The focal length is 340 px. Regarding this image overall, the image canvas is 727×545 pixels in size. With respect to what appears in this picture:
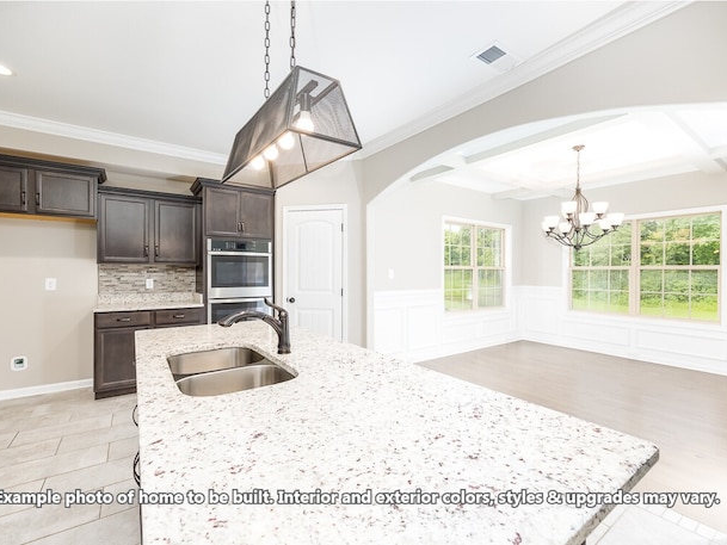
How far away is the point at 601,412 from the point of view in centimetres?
318

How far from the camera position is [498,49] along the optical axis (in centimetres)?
223

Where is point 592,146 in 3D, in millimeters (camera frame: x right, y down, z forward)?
(2629, -1456, 3989)

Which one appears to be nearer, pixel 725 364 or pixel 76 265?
pixel 76 265

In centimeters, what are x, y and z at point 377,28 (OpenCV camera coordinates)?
(8, -147, 206)

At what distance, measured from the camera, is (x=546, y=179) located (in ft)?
17.1

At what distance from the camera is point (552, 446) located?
32.2 inches

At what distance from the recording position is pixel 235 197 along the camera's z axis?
3869 mm

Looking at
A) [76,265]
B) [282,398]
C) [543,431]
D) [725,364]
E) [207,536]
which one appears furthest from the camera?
[725,364]

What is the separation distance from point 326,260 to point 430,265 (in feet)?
5.74

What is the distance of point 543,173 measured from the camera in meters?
5.01

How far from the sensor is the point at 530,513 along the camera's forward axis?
597 mm

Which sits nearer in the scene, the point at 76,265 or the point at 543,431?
the point at 543,431

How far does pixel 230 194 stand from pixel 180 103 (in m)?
1.11

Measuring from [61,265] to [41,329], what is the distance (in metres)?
0.67

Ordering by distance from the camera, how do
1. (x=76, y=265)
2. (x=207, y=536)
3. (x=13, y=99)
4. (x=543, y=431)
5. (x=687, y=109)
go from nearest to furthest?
(x=207, y=536) → (x=543, y=431) → (x=687, y=109) → (x=13, y=99) → (x=76, y=265)

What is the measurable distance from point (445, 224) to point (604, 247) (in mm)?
2649

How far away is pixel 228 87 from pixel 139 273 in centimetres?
239

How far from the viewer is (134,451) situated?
7.83 feet

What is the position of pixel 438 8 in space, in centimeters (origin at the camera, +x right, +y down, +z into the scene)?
(42, -147, 192)

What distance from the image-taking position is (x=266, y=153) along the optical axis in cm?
171

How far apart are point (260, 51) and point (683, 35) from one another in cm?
237

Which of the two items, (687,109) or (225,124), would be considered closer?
(687,109)
